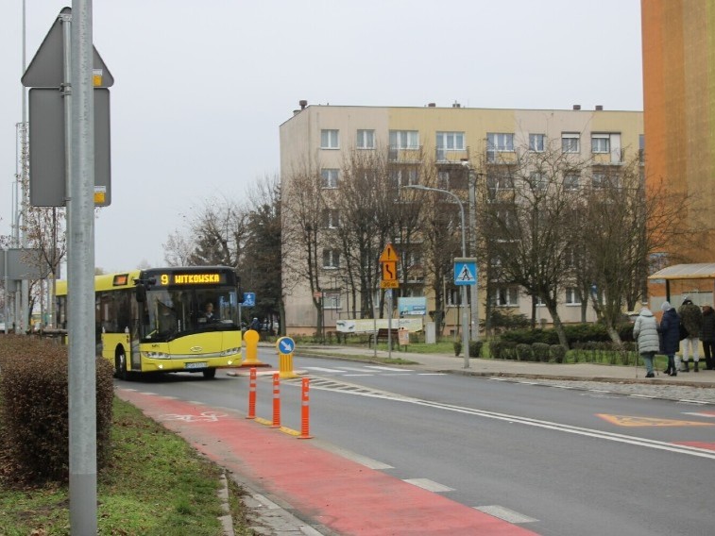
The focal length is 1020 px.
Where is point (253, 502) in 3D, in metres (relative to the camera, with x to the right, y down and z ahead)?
(-0.98, 2.22, 9.63)

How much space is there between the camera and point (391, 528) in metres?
8.43

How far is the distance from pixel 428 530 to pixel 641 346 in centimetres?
1747

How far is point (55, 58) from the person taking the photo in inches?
254

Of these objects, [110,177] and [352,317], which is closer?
[110,177]

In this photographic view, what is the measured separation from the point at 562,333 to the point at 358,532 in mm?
30612

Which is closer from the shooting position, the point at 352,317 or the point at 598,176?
the point at 598,176

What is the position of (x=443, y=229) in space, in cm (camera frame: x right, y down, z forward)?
(509, -226, 6012)

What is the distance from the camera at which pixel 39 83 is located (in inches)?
250

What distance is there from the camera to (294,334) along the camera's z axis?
73.8 meters

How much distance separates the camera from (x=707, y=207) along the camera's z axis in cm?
3486

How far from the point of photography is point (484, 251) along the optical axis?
4040cm

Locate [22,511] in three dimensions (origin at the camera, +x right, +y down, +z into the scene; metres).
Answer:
(-2.52, 1.84, 7.69)

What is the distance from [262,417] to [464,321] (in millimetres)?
14341

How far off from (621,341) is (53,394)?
106ft

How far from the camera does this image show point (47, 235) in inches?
1400

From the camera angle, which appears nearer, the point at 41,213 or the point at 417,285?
the point at 41,213

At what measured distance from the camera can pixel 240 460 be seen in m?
12.5

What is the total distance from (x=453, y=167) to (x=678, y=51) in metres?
27.7

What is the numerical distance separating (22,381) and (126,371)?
67.8ft

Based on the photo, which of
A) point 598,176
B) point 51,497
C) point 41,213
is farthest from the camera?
point 598,176

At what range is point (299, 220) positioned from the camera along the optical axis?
62.8 meters

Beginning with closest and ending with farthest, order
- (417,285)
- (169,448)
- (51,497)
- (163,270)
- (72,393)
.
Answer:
1. (72,393)
2. (51,497)
3. (169,448)
4. (163,270)
5. (417,285)
